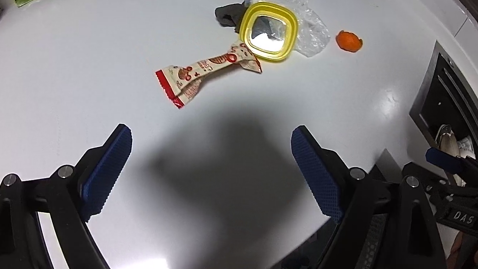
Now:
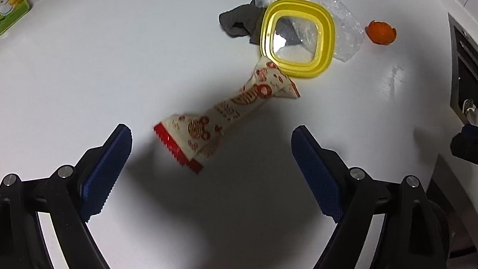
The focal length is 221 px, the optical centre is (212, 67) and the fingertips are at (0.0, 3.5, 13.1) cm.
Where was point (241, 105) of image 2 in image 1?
[214, 63]
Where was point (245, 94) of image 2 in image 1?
[218, 58]
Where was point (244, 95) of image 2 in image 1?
[218, 58]
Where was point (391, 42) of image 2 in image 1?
[356, 50]
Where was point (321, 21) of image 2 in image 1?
[290, 23]
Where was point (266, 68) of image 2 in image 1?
[238, 46]
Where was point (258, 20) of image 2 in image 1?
[242, 15]
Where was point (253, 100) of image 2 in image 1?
[222, 62]
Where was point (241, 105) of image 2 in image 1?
[215, 63]
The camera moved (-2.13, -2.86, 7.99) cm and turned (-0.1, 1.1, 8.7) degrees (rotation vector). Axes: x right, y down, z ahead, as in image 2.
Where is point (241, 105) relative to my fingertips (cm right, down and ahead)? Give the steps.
In image 1: (214, 63)
Lens distortion: small
With the camera's turn undone = (214, 63) rotated by (0.1, -1.1, -8.7) degrees = (209, 63)
Disparity in y = 63 - 105 = -42 px
Pixels from centre = 63 - 67 = -4 px
Depth = (focal length × move down - pixels from centre × move ahead) / disparity = (221 × (-2.86) - (-4) × 7.99) / (-42) = (-632.06 - (-31.96)) / (-42) = -600.1 / (-42) = 14.3 cm
Right of the camera = (x - centre x) × depth / focal length = (241 - 212) × 14.3 / 221 = 1.9 cm
Down from the camera = (y - centre y) × depth / focal length = (105 - 67) × 14.3 / 221 = 2.5 cm
From the fingertips = (right, down, depth) - fingertips = (1.9, 2.5, 14.3) - (0.0, 3.5, 13.1) = (1.9, -1.0, 1.2) cm
Between the fingers? maybe
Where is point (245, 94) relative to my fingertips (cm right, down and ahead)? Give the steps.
In image 1: (218, 58)
Lens distortion: small
With the camera's turn undone = (218, 58) rotated by (0.1, -1.1, -8.7) degrees = (212, 57)
Disparity in y = 57 - 94 = -37 px
Pixels from centre = 57 - 67 = -10 px
Depth = (focal length × move down - pixels from centre × move ahead) / disparity = (221 × (-2.86) - (-10) × 7.99) / (-37) = (-632.06 - (-79.9)) / (-37) = -552.16 / (-37) = 14.9 cm
Right of the camera = (x - centre x) × depth / focal length = (245 - 212) × 14.9 / 221 = 2.2 cm
Down from the camera = (y - centre y) × depth / focal length = (94 - 67) × 14.9 / 221 = 1.8 cm
From the fingertips = (right, down, depth) - fingertips = (2.2, 1.8, 14.9) - (0.0, 3.5, 13.1) = (2.2, -1.7, 1.8) cm
Between the fingers? no
